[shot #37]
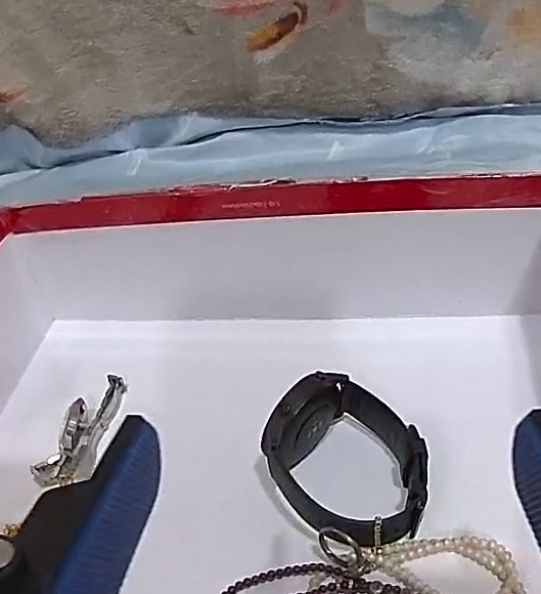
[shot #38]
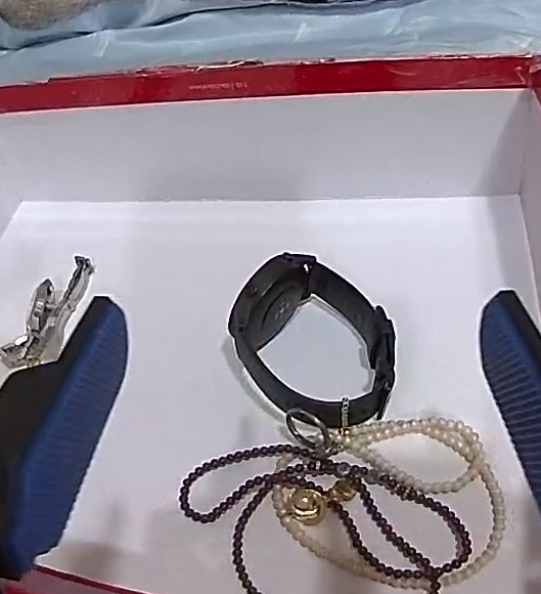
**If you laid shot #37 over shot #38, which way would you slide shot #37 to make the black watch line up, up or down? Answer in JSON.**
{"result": "up"}

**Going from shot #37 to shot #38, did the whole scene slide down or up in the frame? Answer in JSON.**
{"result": "up"}

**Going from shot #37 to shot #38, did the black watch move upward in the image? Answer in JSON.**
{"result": "yes"}

